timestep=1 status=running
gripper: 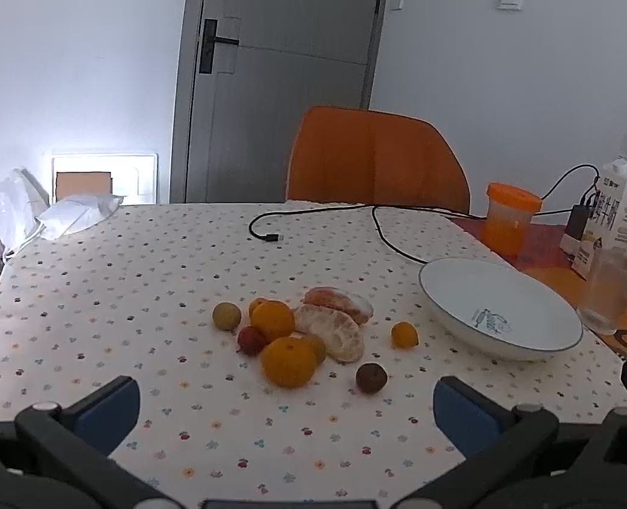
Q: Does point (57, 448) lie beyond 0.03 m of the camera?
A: Yes.
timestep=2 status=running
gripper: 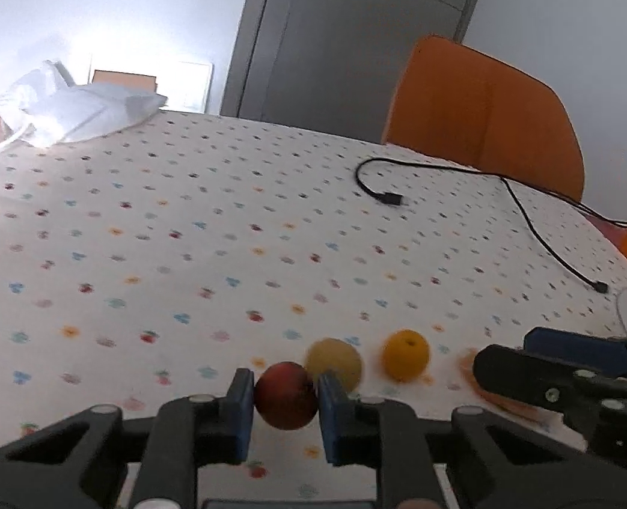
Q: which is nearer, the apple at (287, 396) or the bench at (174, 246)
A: The apple.
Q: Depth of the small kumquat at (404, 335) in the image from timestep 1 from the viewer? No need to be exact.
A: Approximately 0.4 m.
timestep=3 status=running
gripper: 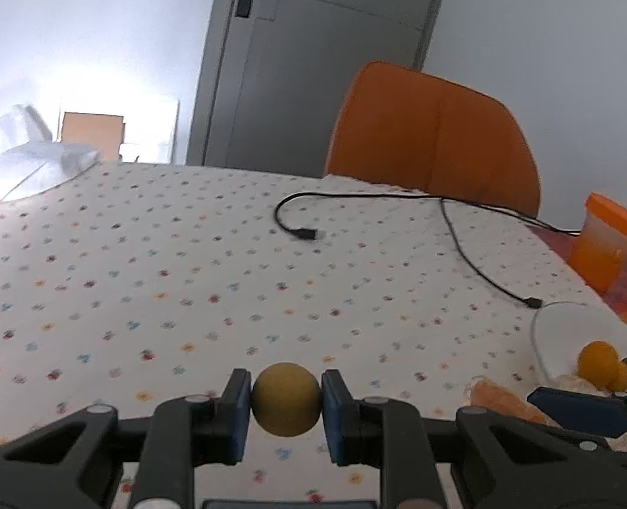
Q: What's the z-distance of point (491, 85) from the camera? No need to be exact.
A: Approximately 1.3 m.
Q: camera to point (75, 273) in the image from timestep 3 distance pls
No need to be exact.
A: Approximately 0.3 m.
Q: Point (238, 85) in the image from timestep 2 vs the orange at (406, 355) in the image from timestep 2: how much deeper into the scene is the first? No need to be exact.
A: Approximately 1.4 m.
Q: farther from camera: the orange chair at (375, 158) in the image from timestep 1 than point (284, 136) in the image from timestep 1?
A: No.
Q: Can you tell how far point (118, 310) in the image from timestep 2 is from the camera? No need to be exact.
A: Approximately 0.2 m.
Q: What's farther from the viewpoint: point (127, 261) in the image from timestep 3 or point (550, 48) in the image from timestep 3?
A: Point (550, 48) in the image from timestep 3.
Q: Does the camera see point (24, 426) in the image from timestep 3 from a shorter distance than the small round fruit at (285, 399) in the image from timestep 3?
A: No.
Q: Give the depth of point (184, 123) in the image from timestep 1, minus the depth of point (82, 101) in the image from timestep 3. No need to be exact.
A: 0.3 m.
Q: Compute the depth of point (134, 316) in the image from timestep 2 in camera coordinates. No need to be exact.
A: Approximately 0.2 m.
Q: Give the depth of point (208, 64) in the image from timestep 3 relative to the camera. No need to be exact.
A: Approximately 1.5 m.
